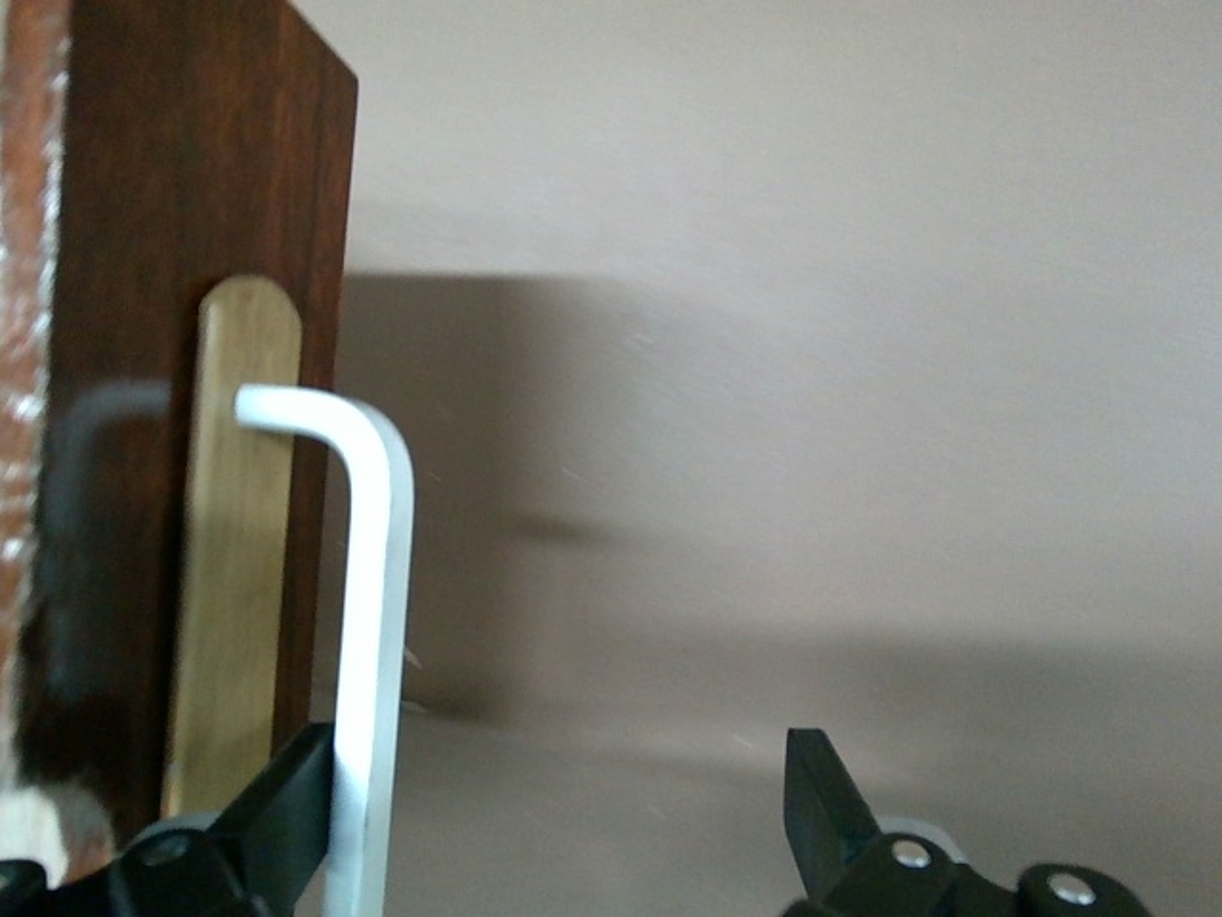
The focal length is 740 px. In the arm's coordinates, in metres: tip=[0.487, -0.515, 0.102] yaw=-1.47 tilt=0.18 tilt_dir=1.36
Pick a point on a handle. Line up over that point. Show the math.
Handle: pixel (375, 612)
Going straight down, the gripper lands at: (643, 624)
Error right in the picture ≈ -0.025 m
Error up in the picture ≈ 0.038 m
Picture right, in the arm's axes = (cos(yaw), sin(yaw)) = (cos(-1.47), sin(-1.47)) = (0.101, -0.995)
Picture up, in the arm's axes = (-sin(yaw), cos(yaw)) = (0.995, 0.101)
Move = error right * picture right + error up * picture up = -0.025 * (0.101, -0.995) + 0.038 * (0.995, 0.101) = (0.035, 0.029) m
Target = tip + move = (0.487, -0.515) + (0.035, 0.029) = (0.522, -0.486) m
Distance to move = sqrt(0.035^2 + 0.029^2) = 0.045 m
Lined up before moving (within 0.02 m)? 0.045 >= 0.02, so no
